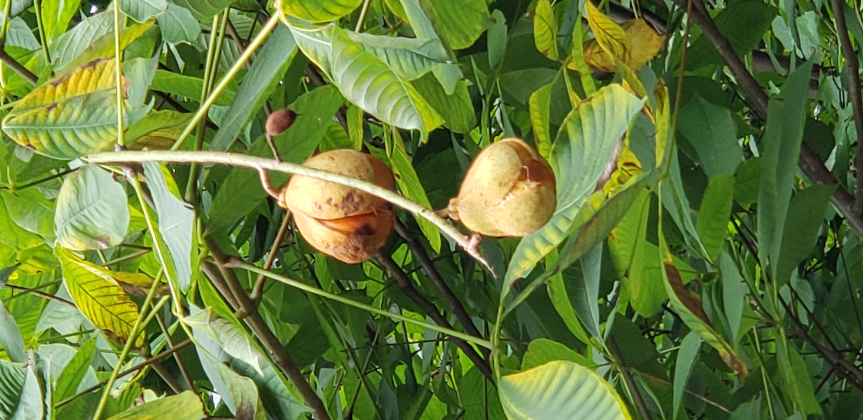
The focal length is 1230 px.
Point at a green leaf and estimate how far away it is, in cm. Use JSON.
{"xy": [781, 164], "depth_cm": 50.5}
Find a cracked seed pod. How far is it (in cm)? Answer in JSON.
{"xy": [342, 206], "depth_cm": 39.8}
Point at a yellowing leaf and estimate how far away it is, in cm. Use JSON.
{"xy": [99, 297], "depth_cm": 53.3}
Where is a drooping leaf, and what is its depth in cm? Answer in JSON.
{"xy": [578, 168], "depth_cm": 38.8}
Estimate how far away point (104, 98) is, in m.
0.456
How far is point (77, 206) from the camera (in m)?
0.476
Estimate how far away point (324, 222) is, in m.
0.405
